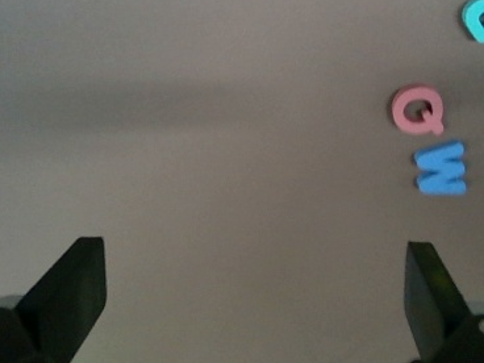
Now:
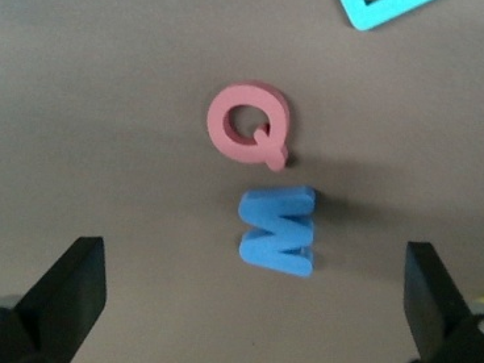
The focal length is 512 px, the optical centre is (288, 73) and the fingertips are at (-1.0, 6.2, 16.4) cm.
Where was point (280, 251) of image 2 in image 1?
[446, 181]
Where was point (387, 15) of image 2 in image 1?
out of view
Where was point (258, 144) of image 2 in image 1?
[426, 121]
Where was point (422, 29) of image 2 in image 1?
out of view
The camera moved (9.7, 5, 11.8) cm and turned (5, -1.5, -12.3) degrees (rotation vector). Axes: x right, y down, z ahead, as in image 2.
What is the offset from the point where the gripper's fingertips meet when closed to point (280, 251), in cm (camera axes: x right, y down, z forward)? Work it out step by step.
Match in image 1: (446, 181)
Lens distortion: small
Without the rotation = (446, 181) rotated by (-5, 1.5, 12.3) degrees = (432, 263)
Shift in x = 432 - 280 = 152 px
Pixels from centre = 432 - 288 = 144 px
Depth = (focal length · move right - pixels from centre · move ahead) / shift = (512 · 9.7 - 144 · 11.8) / 152 = (4966.4 - 1699.2) / 152 = 3267.2 / 152 = 21.5 cm
Right of the camera = (x - centre x) · depth / focal length = (280 - 288) · 21.5 / 512 = -0.3 cm
Down from the camera = (y - centre y) · depth / focal length = (251 - 73) · 21.5 / 512 = 7.5 cm
Offset = (right, down, depth) - fingertips = (-0.3, 7.5, 21.5) - (-1.0, 6.2, 16.4) = (0.7, 1.3, 5.1) cm
Is that point where the fingertips would close? no
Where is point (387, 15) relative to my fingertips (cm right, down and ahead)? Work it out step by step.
Match in image 1: out of view, so can't triangulate
Estimated depth ≈ 18.1 cm
Right of the camera = (x - centre x) · depth / focal length = (387 - 288) · 18.1 / 512 = 3.5 cm
Down from the camera = (y - centre y) · depth / focal length = (15 - 73) · 18.1 / 512 = -2.1 cm
Offset = (right, down, depth) - fingertips = (3.5, -2.1, 18.1) - (-1.0, 6.2, 16.4) = (4.5, -8.3, 1.7) cm
Is that point where the fingertips would close? no
